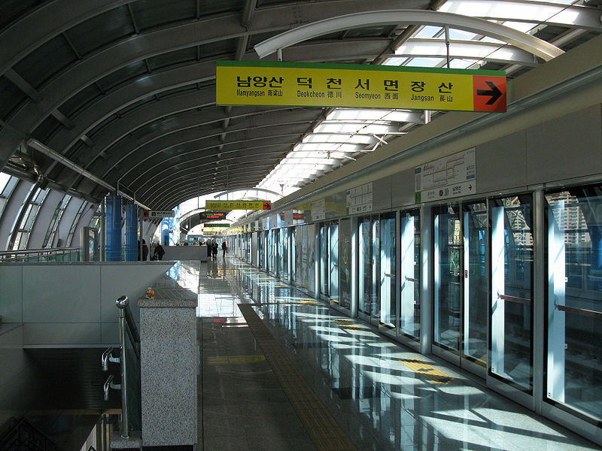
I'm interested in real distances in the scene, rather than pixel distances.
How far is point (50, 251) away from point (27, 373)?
14.0ft

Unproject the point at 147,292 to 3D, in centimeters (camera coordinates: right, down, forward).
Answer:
(-123, 53, 388)

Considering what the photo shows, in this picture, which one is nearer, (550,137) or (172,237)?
(550,137)

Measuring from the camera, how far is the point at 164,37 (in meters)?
9.09

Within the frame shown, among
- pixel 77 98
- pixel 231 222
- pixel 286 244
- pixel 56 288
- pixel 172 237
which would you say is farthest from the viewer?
pixel 231 222

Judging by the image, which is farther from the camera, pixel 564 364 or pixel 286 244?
pixel 286 244

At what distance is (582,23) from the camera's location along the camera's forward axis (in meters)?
8.65

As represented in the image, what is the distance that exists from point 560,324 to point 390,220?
4.06 meters

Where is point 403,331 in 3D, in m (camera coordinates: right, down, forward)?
(1.63, 1.69, 7.66)

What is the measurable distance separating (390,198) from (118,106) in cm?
742

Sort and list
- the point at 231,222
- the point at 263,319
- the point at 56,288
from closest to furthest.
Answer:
the point at 56,288 → the point at 263,319 → the point at 231,222

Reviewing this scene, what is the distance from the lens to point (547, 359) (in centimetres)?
447

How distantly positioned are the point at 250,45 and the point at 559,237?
27.6 feet

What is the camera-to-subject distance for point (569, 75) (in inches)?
161

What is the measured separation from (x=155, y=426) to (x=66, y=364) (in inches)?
205

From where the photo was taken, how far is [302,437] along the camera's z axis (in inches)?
156

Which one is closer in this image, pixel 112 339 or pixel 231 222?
pixel 112 339

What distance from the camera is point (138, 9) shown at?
8664 mm

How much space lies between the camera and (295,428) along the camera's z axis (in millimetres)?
4137

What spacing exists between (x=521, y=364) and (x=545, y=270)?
1.05 meters

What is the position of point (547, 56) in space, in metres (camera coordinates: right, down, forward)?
(3.51, -2.41, 6.89)

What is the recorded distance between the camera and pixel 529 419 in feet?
14.5

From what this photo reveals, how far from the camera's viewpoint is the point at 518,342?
4.98 meters
